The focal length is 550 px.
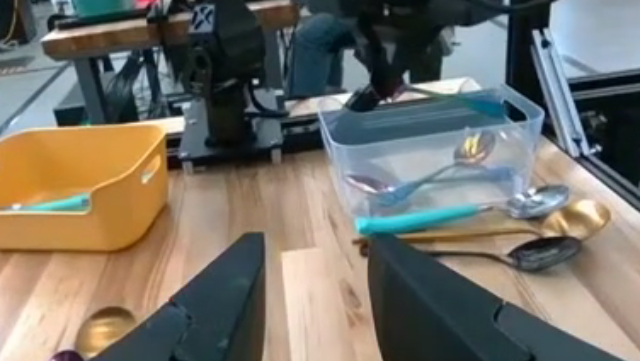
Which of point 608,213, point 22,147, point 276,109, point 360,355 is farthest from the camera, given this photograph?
point 276,109

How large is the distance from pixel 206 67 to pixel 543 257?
398 millimetres

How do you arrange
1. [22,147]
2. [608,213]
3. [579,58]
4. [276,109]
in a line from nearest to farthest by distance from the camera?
[608,213] → [22,147] → [276,109] → [579,58]

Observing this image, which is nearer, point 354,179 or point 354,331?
point 354,331

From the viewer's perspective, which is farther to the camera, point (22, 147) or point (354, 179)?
point (22, 147)

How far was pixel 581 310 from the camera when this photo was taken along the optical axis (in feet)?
1.335

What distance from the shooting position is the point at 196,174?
0.656 metres

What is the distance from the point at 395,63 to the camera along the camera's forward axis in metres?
0.474

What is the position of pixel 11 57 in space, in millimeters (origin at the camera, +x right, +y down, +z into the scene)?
(-2826, -1128, 4766)

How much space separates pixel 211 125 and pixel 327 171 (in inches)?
6.10

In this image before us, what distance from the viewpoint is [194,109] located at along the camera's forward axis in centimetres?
77.7

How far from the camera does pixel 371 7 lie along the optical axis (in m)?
0.428

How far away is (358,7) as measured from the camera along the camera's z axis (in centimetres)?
41.2

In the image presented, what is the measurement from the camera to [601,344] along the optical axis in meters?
0.379

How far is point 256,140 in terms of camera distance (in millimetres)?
673

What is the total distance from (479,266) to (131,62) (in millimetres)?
2203

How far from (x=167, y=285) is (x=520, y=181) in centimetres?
34.1

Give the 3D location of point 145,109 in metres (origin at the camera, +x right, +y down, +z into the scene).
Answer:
(-0.811, -0.328, 2.490)

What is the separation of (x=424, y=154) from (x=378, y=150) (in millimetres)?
43

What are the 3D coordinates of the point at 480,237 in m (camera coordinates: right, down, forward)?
(0.138, 0.049, 0.495)

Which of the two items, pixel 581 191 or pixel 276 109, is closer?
pixel 581 191

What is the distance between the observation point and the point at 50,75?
415.6cm

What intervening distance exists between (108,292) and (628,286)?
1.350 ft
